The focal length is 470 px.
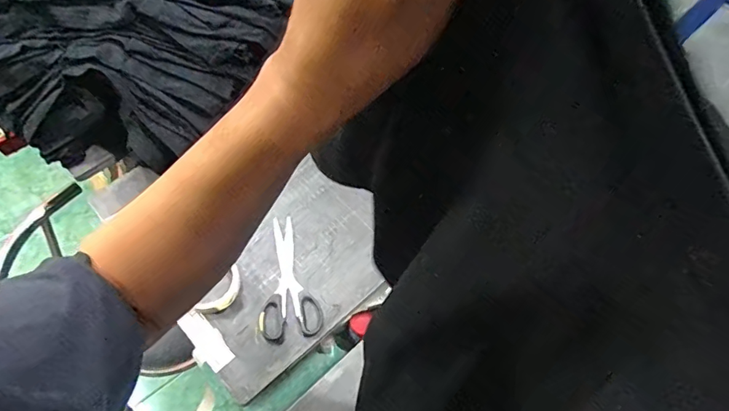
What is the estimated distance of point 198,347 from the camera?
686 millimetres

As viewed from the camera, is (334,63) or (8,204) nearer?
(334,63)

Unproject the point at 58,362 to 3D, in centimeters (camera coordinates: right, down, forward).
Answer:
(-17.1, 8.8, 26.1)

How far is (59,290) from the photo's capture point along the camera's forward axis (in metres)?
0.286

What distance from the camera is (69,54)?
77.8 cm

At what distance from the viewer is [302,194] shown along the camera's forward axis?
0.833 meters

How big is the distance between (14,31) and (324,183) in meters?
0.571

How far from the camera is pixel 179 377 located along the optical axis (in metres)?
1.516

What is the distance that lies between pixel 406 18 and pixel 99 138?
2.691 feet

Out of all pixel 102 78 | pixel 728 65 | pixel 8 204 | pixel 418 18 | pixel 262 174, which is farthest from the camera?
pixel 8 204

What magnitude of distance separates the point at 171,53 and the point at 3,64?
0.277 m

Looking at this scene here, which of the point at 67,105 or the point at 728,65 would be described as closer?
the point at 67,105

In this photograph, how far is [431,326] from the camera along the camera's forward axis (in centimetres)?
24.9

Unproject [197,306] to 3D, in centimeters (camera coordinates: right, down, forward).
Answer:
(-24.6, 14.9, 69.1)

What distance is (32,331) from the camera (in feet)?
0.845

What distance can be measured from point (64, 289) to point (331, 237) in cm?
51.5

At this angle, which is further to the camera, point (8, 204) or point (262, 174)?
point (8, 204)

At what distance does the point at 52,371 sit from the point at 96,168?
0.711 m

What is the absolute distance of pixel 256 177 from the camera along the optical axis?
0.248 m

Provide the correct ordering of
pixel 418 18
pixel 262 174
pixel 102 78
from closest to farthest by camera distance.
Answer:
pixel 418 18 < pixel 262 174 < pixel 102 78

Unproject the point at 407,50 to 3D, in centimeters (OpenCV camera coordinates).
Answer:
(1.8, -6.4, 19.3)

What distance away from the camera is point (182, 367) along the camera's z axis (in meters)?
1.104

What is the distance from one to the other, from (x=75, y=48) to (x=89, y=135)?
0.473ft
